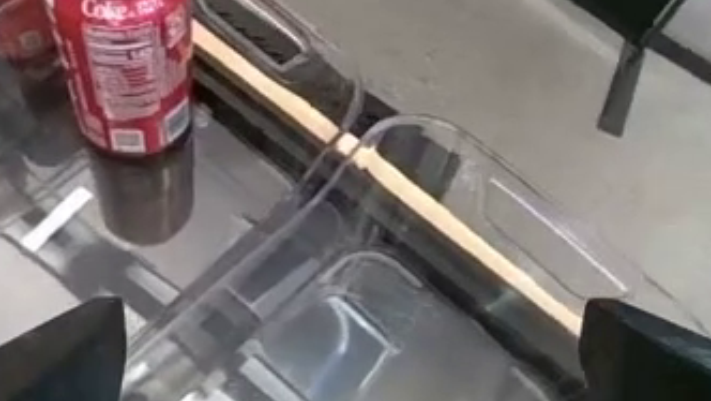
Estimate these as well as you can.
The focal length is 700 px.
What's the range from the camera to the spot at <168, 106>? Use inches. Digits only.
13.7
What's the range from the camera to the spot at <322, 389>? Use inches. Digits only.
13.6
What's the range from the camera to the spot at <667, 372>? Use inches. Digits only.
3.5
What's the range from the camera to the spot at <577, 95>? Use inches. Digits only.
63.9
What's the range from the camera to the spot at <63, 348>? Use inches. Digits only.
3.2
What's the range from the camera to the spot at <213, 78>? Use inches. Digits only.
15.9
